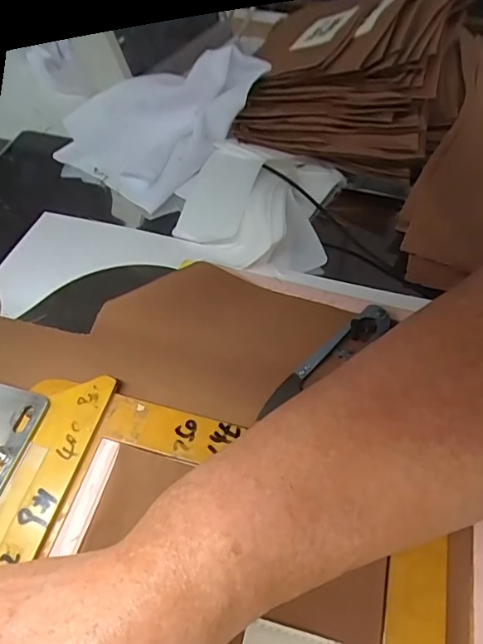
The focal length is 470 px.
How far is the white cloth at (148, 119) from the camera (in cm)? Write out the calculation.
Edge pixels: (231, 44), (129, 201)
Physical size ≈ 14.7 cm
Size in pixels = √((231 − 129)² + (201 − 44)²) = 187 px
Depth = focal length × physical size ÷ size in pixels = 470 × 14.7 ÷ 187 = 36.9 cm
